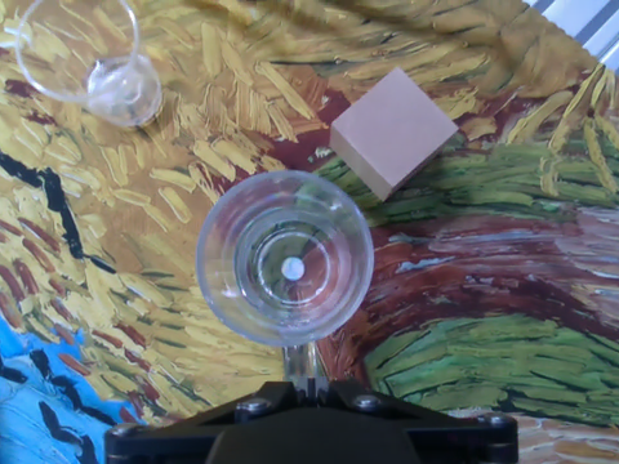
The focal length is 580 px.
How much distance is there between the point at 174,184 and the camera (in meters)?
0.435

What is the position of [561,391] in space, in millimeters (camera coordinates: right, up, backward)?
(178, -112, -410)

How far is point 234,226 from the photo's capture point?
340 millimetres

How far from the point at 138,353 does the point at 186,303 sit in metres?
0.048

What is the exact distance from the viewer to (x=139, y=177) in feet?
1.432

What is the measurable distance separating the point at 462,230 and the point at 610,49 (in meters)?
0.181

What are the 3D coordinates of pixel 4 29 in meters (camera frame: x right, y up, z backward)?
(-0.235, 0.156, -0.455)

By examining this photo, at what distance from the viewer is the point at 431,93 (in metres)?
0.438

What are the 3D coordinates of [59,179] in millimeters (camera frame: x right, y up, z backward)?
(-185, 39, -438)

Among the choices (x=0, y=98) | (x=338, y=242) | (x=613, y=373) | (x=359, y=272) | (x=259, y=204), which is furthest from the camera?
(x=0, y=98)

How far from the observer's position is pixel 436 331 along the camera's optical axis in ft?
1.368

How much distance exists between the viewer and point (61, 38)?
1.480ft

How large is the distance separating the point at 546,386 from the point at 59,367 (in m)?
0.344

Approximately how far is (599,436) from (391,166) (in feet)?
0.785

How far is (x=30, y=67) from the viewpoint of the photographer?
1.468 feet

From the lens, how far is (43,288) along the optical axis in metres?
0.428

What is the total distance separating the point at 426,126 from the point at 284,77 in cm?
12.6

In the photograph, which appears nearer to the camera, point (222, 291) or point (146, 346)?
point (222, 291)

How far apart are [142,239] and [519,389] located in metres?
0.291

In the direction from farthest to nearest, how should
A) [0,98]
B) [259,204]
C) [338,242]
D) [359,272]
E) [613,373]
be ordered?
[0,98] > [613,373] > [338,242] > [259,204] > [359,272]

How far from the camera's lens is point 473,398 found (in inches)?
16.17

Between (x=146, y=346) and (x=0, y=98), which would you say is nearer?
(x=146, y=346)
